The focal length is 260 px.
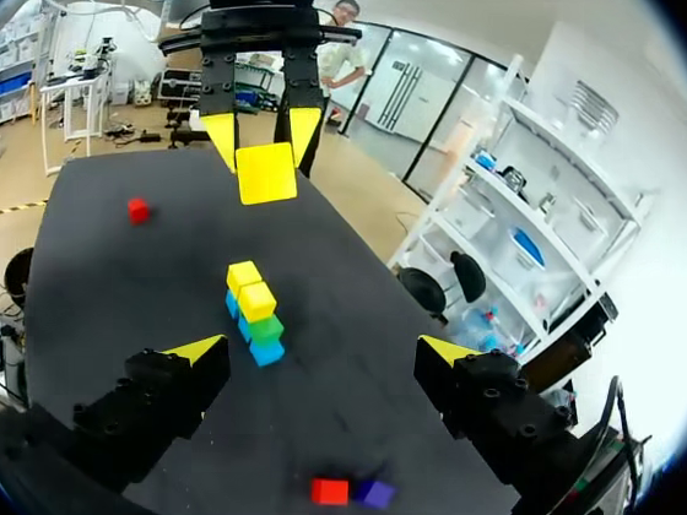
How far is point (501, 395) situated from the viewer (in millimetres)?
55

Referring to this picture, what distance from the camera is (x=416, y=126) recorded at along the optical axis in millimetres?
3131

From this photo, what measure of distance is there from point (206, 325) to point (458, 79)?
3588 millimetres

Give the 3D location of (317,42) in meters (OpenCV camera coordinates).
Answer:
(-0.015, -0.138, 0.123)

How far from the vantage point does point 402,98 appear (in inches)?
122.50

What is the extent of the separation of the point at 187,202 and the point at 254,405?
39.2cm

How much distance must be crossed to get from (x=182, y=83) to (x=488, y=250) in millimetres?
3445

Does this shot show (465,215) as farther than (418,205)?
No

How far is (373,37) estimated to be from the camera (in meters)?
2.995

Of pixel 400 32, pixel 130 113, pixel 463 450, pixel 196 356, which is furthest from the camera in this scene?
pixel 400 32

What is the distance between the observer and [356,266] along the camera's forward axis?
1.721 ft

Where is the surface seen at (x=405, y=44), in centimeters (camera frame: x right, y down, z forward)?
(95.1, -307.4, 274.4)

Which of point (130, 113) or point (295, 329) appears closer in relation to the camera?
point (295, 329)

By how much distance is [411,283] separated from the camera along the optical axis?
127.7 cm

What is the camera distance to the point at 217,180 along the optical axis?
529 mm

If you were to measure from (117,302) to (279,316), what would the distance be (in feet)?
0.787

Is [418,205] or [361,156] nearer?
[418,205]

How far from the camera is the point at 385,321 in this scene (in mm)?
449

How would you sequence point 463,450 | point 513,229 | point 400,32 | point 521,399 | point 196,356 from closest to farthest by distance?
point 521,399, point 196,356, point 463,450, point 513,229, point 400,32

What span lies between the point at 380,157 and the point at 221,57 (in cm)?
386.3

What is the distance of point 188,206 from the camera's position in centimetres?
43.2

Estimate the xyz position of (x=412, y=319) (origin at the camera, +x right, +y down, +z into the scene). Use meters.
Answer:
(0.135, 0.121, 0.483)

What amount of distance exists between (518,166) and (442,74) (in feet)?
6.923
